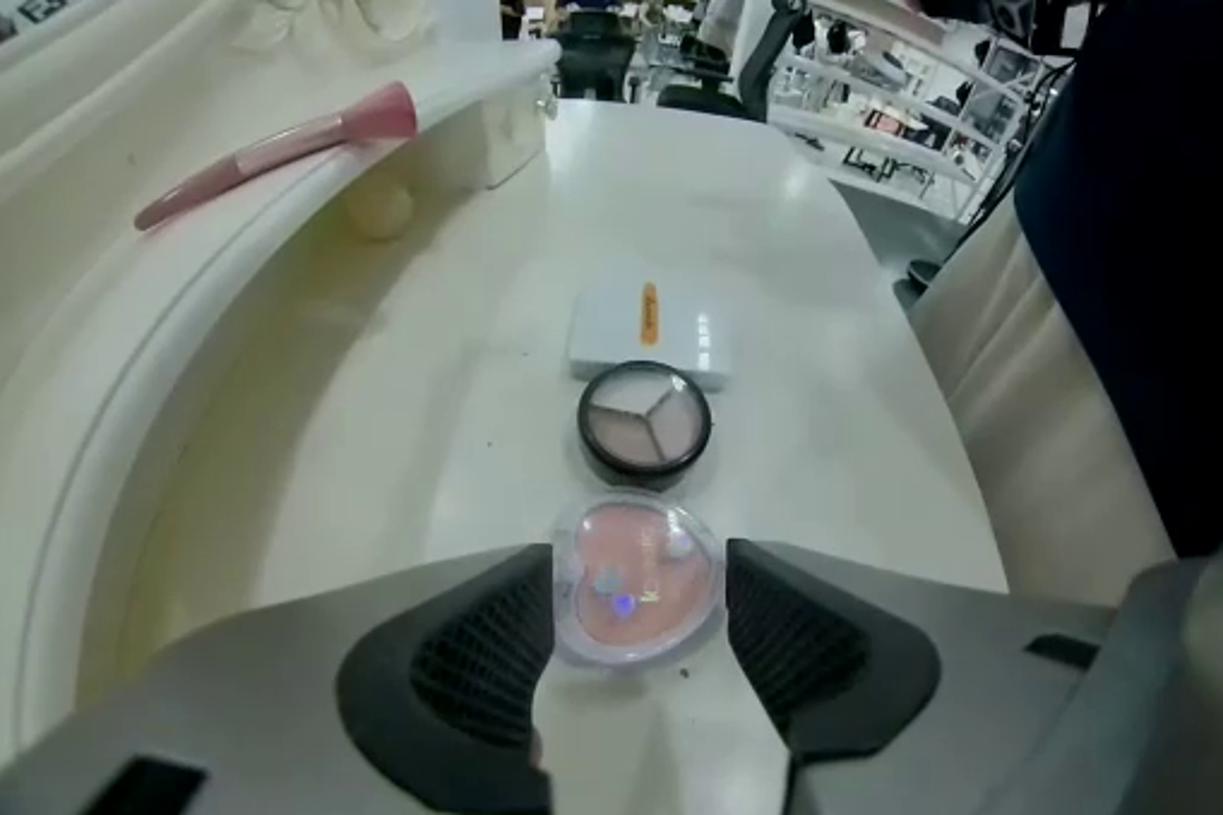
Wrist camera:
**What's the minimum gripper opening that fits around the black round eyeshadow compact near (645,421) (cm)? Reply in plain English.**
My estimate is 4.7 centimetres.

